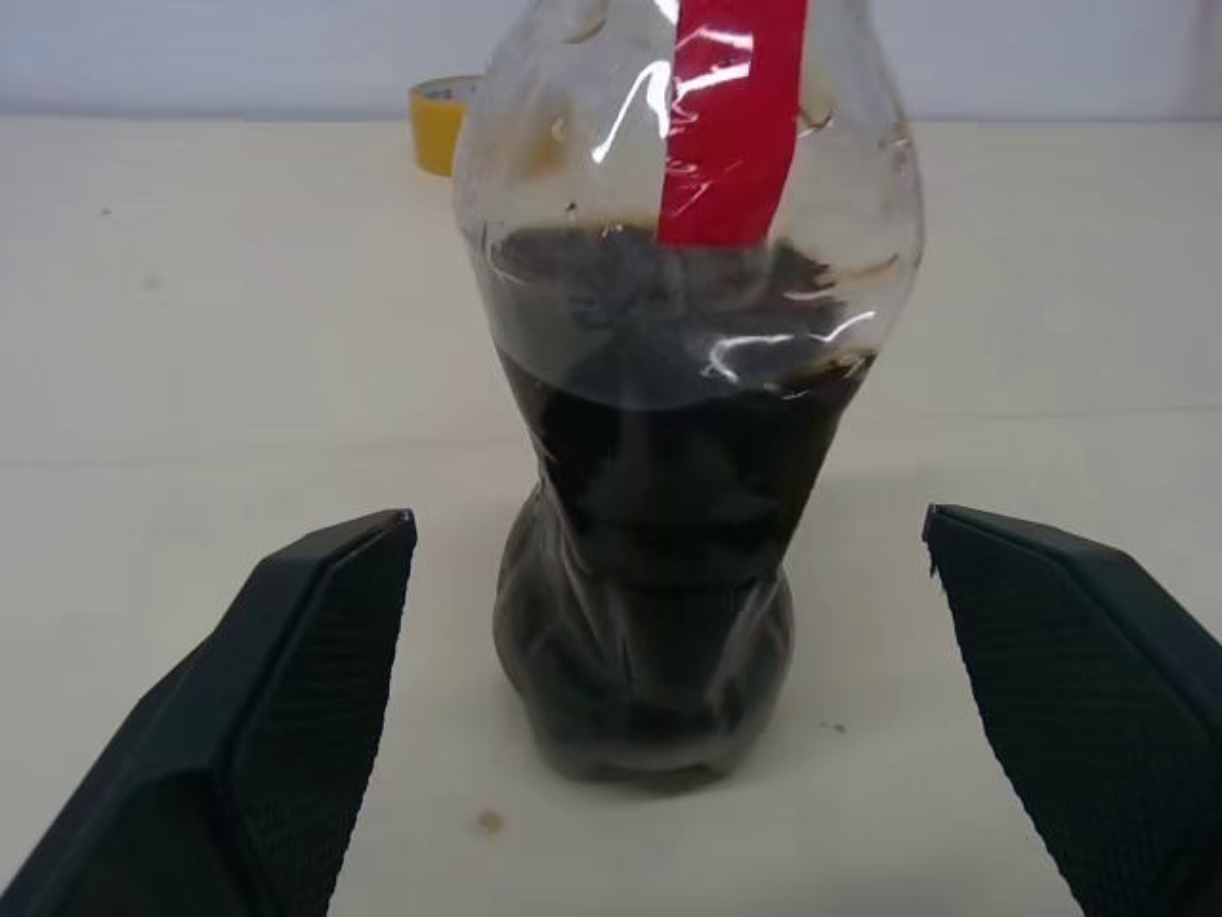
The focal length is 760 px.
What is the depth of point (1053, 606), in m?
0.076
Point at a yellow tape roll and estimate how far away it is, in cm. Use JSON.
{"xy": [440, 100], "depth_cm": 41.6}
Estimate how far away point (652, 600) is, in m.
0.105
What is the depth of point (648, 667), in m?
0.114
